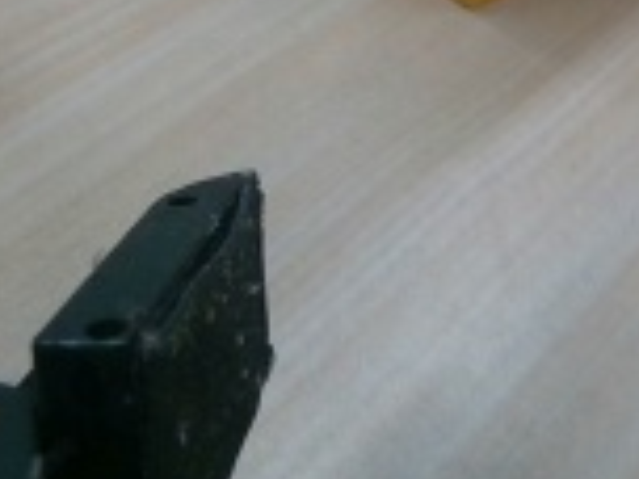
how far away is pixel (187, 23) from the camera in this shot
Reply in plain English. I'd say 7.4 in.
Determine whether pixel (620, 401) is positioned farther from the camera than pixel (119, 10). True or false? False.
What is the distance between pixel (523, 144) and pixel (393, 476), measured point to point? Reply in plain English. That's roughly 2.8 in.
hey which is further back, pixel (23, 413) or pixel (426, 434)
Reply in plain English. Farther: pixel (426, 434)
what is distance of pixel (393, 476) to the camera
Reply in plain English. Close to 5.2 in.
